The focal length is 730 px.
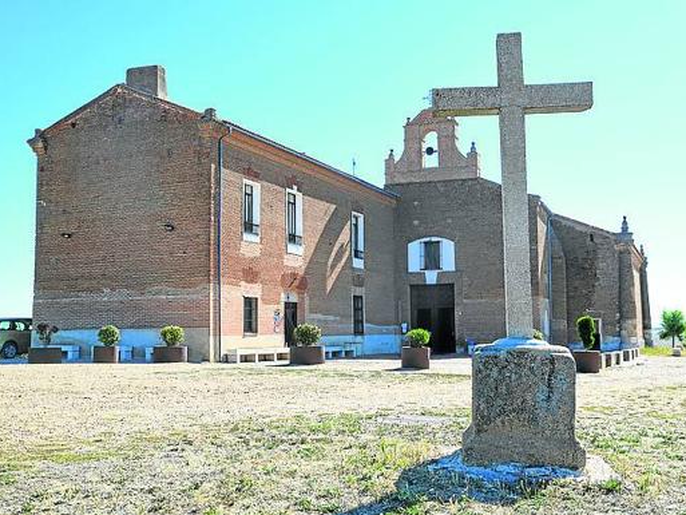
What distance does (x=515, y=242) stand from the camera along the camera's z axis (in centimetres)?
594

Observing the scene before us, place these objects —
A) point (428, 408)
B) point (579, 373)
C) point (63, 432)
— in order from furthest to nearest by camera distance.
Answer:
point (579, 373), point (428, 408), point (63, 432)

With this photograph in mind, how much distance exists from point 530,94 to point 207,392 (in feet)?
24.4

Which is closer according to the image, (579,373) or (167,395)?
(167,395)

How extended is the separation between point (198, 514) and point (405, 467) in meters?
1.69

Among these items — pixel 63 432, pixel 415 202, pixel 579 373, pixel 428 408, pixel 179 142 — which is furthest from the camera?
pixel 415 202

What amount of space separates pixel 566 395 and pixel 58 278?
2016 cm

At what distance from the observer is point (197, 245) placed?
2106cm

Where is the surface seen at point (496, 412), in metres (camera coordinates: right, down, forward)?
(1.13, 1.14, 5.35)

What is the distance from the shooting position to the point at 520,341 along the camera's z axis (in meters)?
5.48

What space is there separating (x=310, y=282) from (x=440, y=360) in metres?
5.40

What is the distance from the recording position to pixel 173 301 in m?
21.1

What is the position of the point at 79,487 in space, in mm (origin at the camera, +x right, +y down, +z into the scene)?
(-1723, 1507, 4873)

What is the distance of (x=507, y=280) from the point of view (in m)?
5.93

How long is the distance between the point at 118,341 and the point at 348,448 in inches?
639

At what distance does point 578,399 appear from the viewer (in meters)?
10.6

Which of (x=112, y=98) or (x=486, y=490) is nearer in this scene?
(x=486, y=490)

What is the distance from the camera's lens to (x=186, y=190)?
2142 cm

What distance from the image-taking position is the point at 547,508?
4290mm

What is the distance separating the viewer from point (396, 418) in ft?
27.1

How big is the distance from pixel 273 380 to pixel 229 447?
774 cm

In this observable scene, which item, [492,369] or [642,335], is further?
[642,335]

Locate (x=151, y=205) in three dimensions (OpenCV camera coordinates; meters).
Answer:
(-5.61, -1.53, 21.76)
